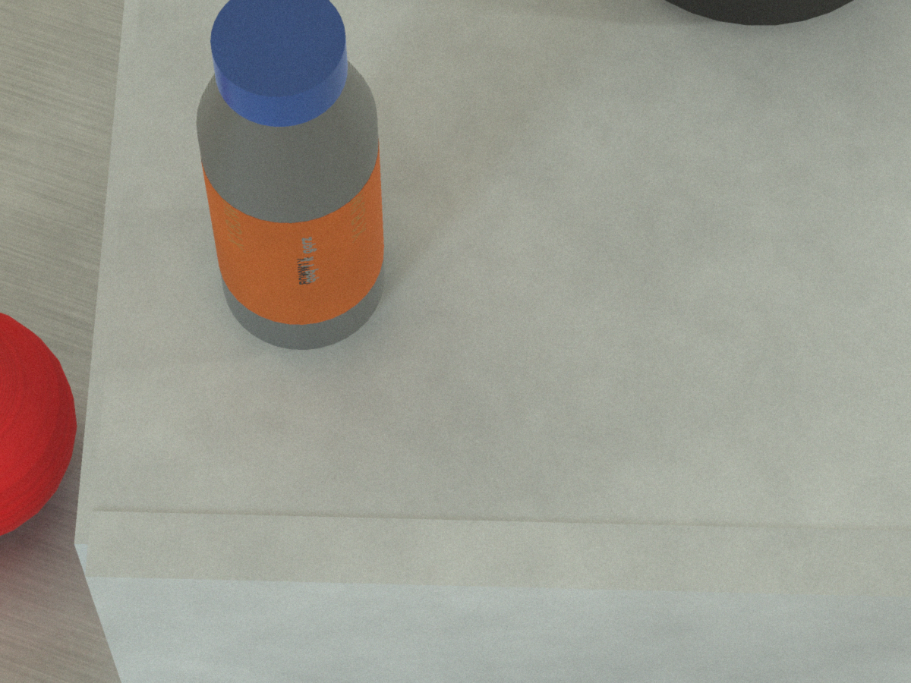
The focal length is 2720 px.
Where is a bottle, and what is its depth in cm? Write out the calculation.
Pixel: (292, 173)
Opposite edges: (204, 179), (380, 167)
Size in pixels = √((380 - 204)² + (179 - 167)²) = 176 px
True size ≈ 4.1 cm
Distance = focal length · true size / size in pixels = 2720 · 4.1 / 176 = 63.4 cm
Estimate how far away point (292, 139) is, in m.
0.613
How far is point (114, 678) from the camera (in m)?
0.894
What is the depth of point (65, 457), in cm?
88.7
